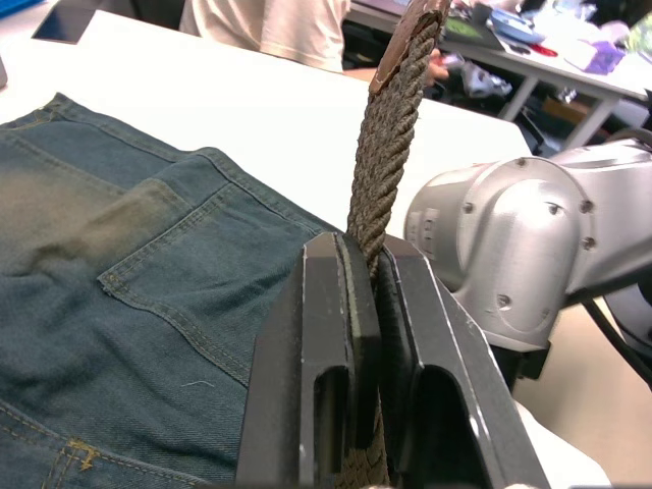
Operator: How far are the spot at (399, 408) and the strap at (391, 132) from each other?
Robot: approx. 50 millimetres
Operator: Pick the farther one: the spot at (37, 424) or the strap at (391, 132).
Robot: the spot at (37, 424)
Operator: What depth does the camera see the spot at (578, 393) at?
Robot: approx. 305 millimetres
Operator: Determine the additional camera distance of the spot at (374, 86) over the spot at (399, 408).
Robot: approx. 34 millimetres
Operator: Between the spot at (37, 424) and the spot at (578, 393), how far is it?
Robot: approx. 361 millimetres
Operator: Distance from camera to the spot at (340, 261): does it exceed 120 millimetres? (Y/N)
Robot: N
